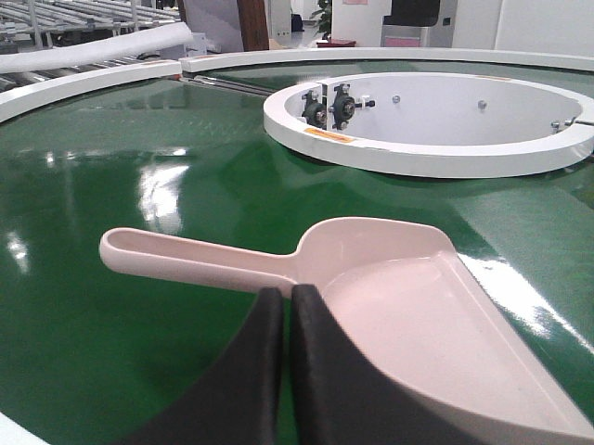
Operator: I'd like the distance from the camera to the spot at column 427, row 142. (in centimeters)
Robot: 113.5
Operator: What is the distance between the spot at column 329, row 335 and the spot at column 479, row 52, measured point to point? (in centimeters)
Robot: 167.9
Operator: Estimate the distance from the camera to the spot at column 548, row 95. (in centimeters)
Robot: 92.0
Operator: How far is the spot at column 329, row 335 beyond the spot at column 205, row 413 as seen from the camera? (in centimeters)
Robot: 2.5
